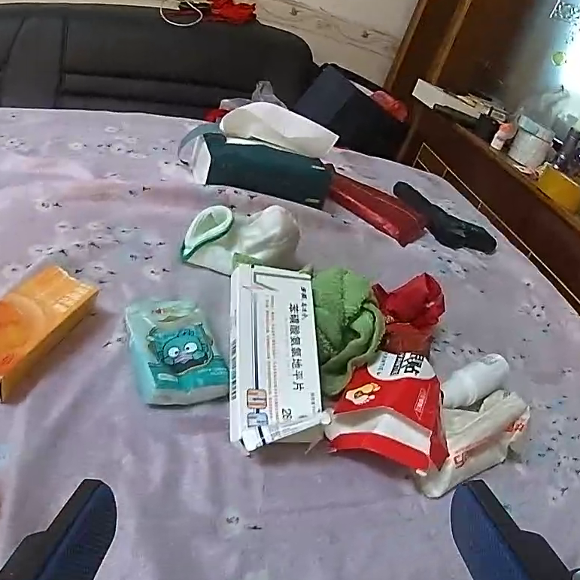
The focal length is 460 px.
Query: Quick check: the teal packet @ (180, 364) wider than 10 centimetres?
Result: no
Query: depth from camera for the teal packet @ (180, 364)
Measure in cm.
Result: about 27.8 centimetres
